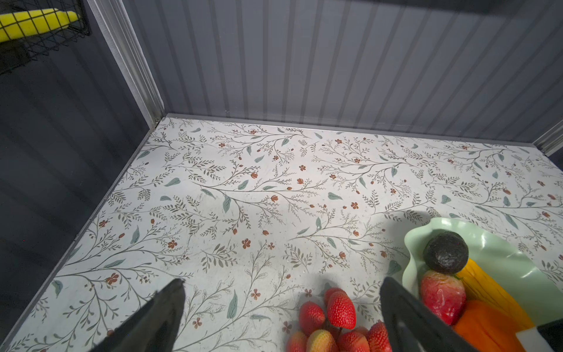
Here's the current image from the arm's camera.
[request] Does the avocado seen at 446,252 measure less than 3 cm from side to side?
A. No B. Yes
[reply] A
[request] Looking at this photo, what's the depth of the red strawberry seen at 311,314?
A. 52.8 cm B. 26.5 cm
[reply] B
[request] please estimate depth for the mint-green fruit bowl seen at 499,258
A. 49.3 cm B. 31.8 cm
[reply] B
